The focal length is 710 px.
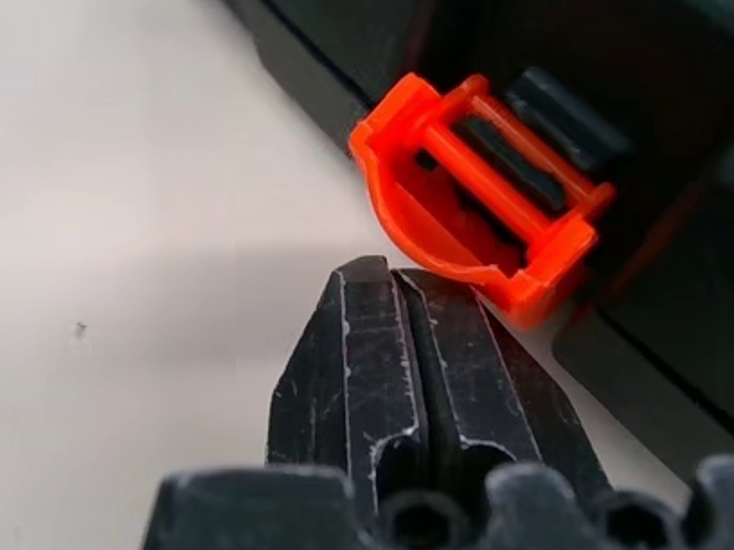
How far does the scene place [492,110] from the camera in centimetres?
8.7

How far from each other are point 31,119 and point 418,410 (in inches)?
4.52

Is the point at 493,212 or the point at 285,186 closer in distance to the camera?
the point at 493,212

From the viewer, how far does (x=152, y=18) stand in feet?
0.514

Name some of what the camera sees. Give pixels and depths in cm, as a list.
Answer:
- orange latch (486, 198): 8.5 cm

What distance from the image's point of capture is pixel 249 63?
0.152 metres

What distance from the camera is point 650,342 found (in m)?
0.095

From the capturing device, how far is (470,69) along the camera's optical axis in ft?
0.339

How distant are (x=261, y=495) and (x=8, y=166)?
0.370 feet

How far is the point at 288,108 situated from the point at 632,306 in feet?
0.272

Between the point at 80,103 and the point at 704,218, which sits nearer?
the point at 704,218

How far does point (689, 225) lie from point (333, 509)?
5.2 cm

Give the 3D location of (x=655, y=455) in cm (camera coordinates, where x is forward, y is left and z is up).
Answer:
(10.2, -4.1, -2.5)

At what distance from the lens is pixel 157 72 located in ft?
0.492

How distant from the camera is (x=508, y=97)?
8.9 cm

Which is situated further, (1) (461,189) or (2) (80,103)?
(2) (80,103)

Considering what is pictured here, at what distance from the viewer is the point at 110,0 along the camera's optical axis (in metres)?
0.158

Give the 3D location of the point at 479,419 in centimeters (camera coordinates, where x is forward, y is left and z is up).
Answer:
(6.5, -1.0, -1.3)
